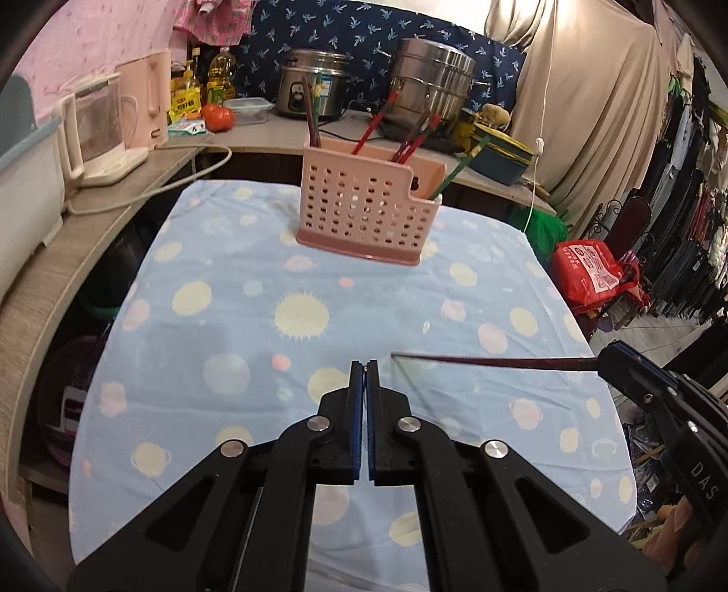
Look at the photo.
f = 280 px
| camera depth of the pink perforated utensil holder at pixel (x=365, y=213) | 356mm |
| 3D distance between the light blue cloth at pixel (x=319, y=319) and the pink perforated utensil holder at pixel (x=365, y=213) | 150mm |
| distance camera to the red bag at pixel (x=592, y=269) | 853mm |
